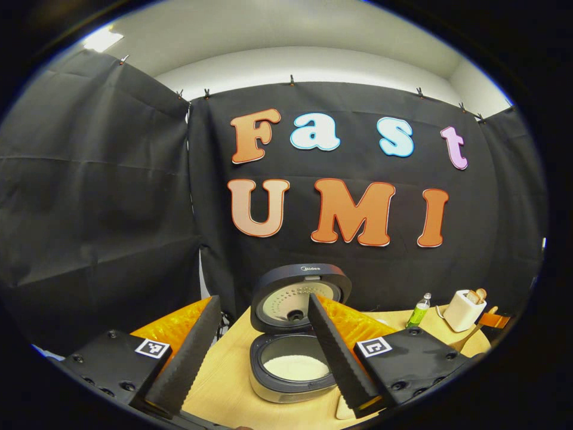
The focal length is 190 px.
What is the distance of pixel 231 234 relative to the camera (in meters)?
1.024

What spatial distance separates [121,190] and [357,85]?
1.290 metres

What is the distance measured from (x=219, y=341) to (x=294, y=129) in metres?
1.086

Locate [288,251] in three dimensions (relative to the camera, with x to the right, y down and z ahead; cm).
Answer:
(1.2, 19.7, 90.2)

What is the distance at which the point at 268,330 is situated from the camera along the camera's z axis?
40.2 cm

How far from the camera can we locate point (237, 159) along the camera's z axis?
91.9 centimetres

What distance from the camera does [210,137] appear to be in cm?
97.5

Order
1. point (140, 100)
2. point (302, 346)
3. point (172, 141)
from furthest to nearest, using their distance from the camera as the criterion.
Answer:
1. point (172, 141)
2. point (140, 100)
3. point (302, 346)

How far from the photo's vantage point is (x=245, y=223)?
3.125 feet

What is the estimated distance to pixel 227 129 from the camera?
0.927m

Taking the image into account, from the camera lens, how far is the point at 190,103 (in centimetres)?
95.2

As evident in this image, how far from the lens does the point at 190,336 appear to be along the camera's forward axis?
0.250 feet

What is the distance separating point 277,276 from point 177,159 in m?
0.927

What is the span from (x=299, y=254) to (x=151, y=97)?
1.188 metres

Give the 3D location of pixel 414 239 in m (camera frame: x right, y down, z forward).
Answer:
(0.620, 0.128, 0.761)

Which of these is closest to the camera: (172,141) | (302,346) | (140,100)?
(302,346)

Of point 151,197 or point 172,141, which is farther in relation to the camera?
point 172,141

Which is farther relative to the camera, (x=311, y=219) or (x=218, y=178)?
(x=218, y=178)

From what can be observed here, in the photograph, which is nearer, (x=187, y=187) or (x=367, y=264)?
(x=367, y=264)

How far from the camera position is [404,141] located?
2.441ft

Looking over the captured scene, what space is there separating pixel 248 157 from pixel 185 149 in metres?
0.415

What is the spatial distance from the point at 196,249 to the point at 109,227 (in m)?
0.557

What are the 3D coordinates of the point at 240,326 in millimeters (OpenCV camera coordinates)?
(-170, 510, 629)
